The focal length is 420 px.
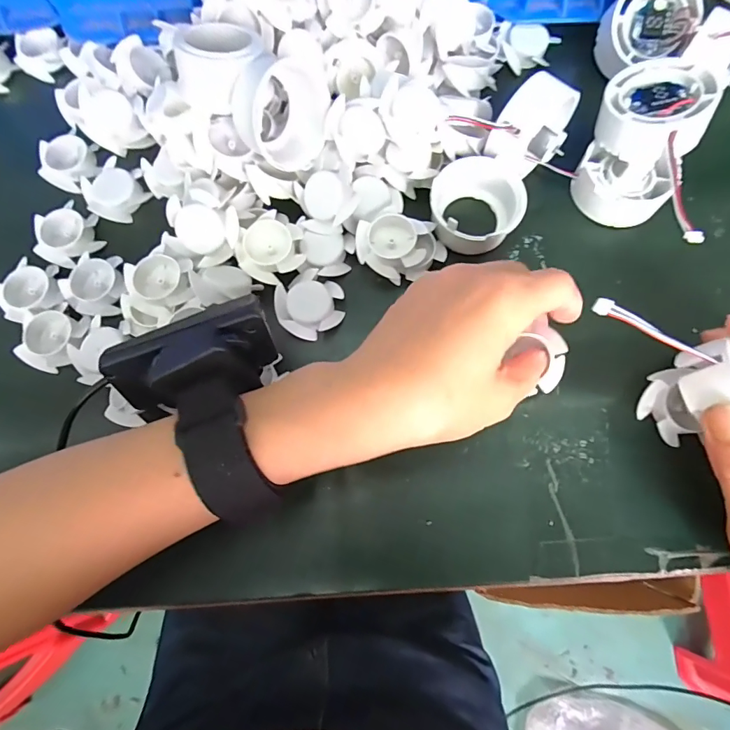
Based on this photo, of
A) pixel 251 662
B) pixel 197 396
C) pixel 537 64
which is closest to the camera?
pixel 197 396

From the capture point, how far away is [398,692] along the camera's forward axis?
1.171 feet

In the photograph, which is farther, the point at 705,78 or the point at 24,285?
the point at 24,285

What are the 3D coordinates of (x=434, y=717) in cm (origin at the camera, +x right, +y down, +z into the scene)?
(5.7, 28.7, 34.7)

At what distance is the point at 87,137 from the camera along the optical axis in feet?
0.92

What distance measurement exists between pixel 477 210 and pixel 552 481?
0.17m

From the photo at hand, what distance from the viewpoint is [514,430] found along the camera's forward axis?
0.781 ft

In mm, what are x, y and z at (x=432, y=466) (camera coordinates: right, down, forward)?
(38, 57, 237)

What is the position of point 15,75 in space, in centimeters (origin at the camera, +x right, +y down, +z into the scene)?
(-26.0, -21.5, 31.5)

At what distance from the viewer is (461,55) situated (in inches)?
10.73

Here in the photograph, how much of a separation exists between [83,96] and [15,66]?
98mm

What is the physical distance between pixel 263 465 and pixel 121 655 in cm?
98.7

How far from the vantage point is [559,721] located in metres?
0.79

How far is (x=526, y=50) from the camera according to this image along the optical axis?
0.29 m

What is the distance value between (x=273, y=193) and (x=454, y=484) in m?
0.20

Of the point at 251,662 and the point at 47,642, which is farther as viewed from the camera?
the point at 47,642

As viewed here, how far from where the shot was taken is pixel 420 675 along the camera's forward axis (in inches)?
14.28

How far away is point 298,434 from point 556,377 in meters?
0.14

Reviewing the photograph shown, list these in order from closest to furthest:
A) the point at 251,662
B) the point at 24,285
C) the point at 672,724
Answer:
the point at 24,285, the point at 251,662, the point at 672,724

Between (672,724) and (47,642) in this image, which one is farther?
(672,724)

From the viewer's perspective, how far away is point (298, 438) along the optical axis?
0.548 ft

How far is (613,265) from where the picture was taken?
26.3cm

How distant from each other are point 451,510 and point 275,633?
24.5cm
